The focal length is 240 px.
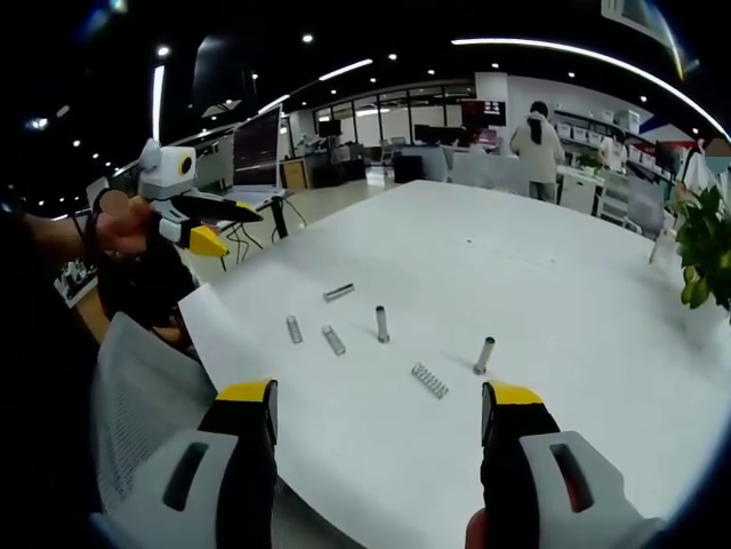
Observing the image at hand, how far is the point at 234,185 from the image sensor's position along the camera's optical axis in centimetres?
73.0

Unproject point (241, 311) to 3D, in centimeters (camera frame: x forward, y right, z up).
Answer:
(41.9, -26.0, -6.2)

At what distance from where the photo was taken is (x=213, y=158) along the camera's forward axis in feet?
15.010

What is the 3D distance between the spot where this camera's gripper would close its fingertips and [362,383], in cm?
16.8

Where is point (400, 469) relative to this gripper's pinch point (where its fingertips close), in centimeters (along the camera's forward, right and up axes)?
(5.9, 2.1, -12.5)

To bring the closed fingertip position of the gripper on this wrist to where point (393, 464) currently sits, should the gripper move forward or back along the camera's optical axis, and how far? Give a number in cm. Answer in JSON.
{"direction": "forward", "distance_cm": 6.4}

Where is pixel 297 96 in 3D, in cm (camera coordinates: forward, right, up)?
(497.8, -211.0, 499.6)

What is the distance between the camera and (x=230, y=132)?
4.615 m

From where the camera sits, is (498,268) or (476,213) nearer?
(498,268)

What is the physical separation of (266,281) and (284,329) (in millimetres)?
175

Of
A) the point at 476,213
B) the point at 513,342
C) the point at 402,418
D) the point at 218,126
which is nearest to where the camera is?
the point at 402,418

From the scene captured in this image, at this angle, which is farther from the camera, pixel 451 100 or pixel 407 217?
pixel 451 100

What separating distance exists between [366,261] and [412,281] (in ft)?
0.420

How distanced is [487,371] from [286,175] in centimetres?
577.2

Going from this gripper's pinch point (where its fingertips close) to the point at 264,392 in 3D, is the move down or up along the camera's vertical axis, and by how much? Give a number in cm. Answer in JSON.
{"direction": "up", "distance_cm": 1.9}

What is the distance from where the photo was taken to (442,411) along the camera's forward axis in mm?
235

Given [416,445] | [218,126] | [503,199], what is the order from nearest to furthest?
[416,445] < [503,199] < [218,126]

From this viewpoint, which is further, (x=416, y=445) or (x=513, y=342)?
(x=513, y=342)

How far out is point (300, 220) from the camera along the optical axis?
10.762ft

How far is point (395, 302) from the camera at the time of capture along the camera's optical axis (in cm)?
40.1

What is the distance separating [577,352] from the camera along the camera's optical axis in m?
0.252

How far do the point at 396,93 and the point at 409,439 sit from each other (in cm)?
697.5

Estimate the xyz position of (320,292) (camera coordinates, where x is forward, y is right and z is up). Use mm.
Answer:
(447, -102, -24)

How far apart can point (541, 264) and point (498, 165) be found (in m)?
0.952

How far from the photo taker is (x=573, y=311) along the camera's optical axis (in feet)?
1.046

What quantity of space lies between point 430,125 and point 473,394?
6.582m

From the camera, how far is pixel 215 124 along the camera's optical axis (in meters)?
4.265
